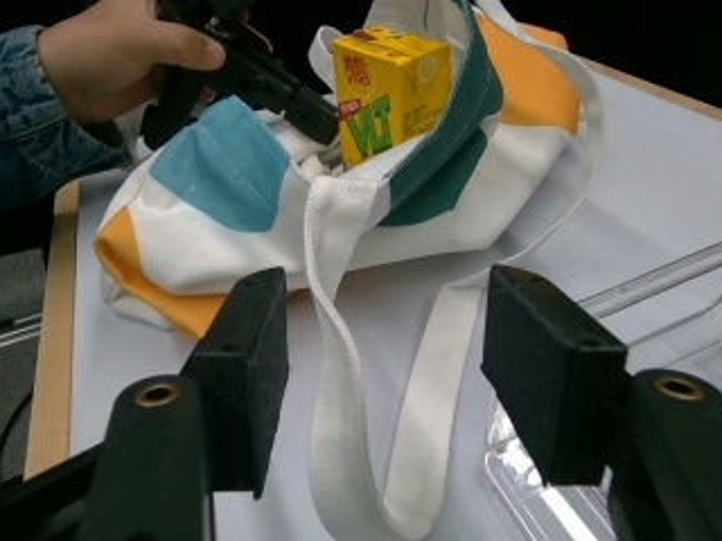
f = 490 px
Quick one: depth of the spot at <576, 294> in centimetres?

27.6 cm.

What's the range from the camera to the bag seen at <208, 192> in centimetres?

23.6 cm.

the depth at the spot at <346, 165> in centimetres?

35.2 cm.

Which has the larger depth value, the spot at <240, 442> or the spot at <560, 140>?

The spot at <560, 140>.

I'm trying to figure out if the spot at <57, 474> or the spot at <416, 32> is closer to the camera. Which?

The spot at <57, 474>.

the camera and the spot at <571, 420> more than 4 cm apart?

Yep.

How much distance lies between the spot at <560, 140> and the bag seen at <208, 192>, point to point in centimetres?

22.3 cm.

